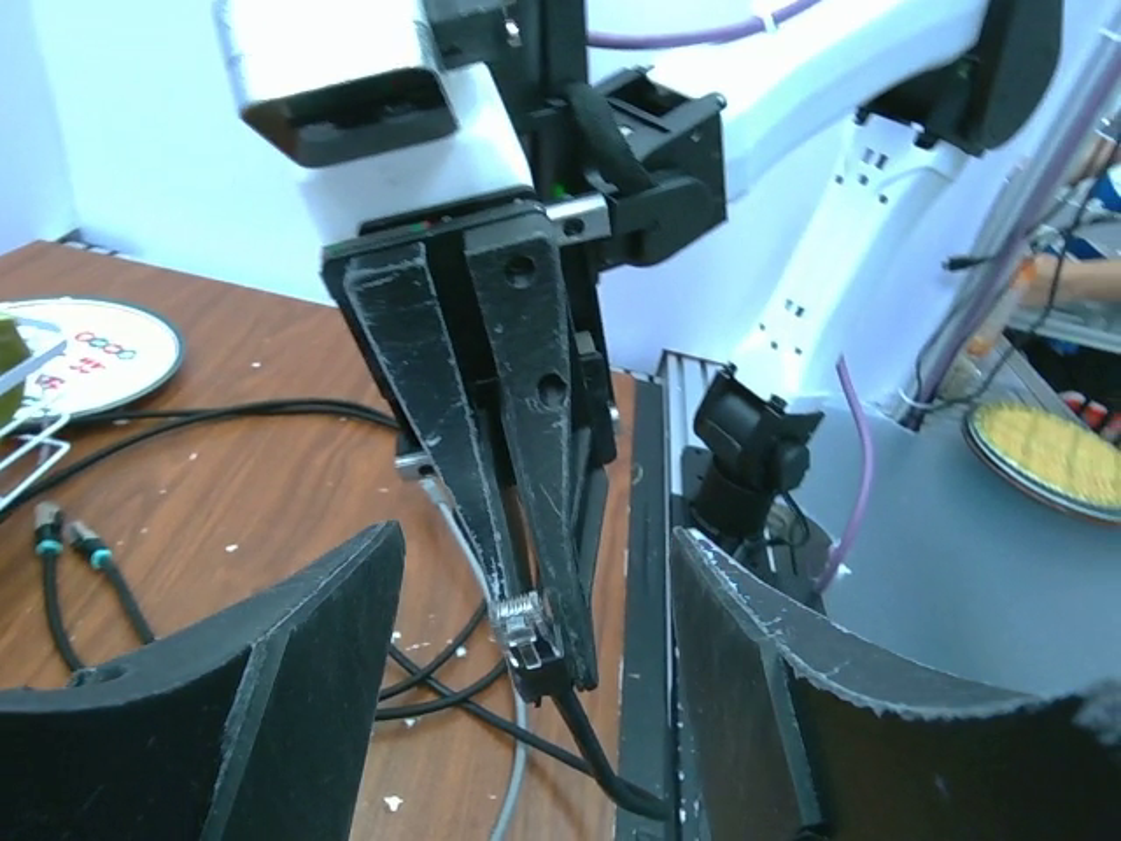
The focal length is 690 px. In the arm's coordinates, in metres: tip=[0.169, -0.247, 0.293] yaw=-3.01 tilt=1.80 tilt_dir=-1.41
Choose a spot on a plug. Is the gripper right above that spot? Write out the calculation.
Plug: at (88, 544)
Where the gripper would land: (506, 677)
Error right in the picture: about -0.267 m
Error up in the picture: about 0.219 m
Picture right, in the arm's axes = (cos(yaw), sin(yaw)) = (cos(-3.01), sin(-3.01)) = (-0.991, -0.131)
Picture up, in the arm's axes = (-sin(yaw), cos(yaw)) = (0.131, -0.991)
Move = error right * picture right + error up * picture up = -0.267 * (-0.991, -0.131) + 0.219 * (0.131, -0.991) = (0.293, -0.182) m
Target = tip + move = (0.169, -0.247) + (0.293, -0.182) = (0.462, -0.429) m
Distance to move = sqrt(0.293^2 + (-0.182)^2) = 0.345 m
Lined up (within 0.02 m)? 0.345 >= 0.02, so no
